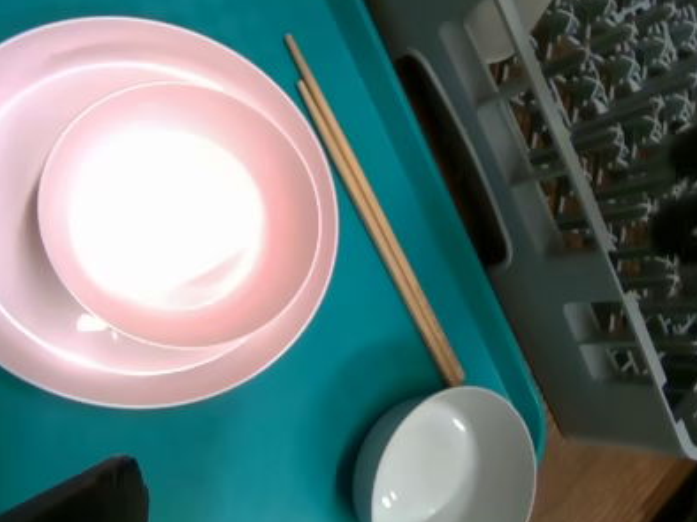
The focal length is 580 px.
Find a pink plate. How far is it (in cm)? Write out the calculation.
Location: (2, 114)
Endpoints: (122, 18), (122, 406)
Span in pixels = 406 - 18 = 388 px
Real span ≈ 18.2 cm
Distance from the camera = focal length · real span / span in pixels = 580 · 18.2 / 388 = 27.2 cm
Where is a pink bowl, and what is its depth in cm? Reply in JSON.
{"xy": [179, 197], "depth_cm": 29.3}
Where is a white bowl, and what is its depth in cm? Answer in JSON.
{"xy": [446, 457], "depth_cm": 38.0}
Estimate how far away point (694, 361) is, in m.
0.458
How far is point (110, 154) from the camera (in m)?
0.271
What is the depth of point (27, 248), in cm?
25.8
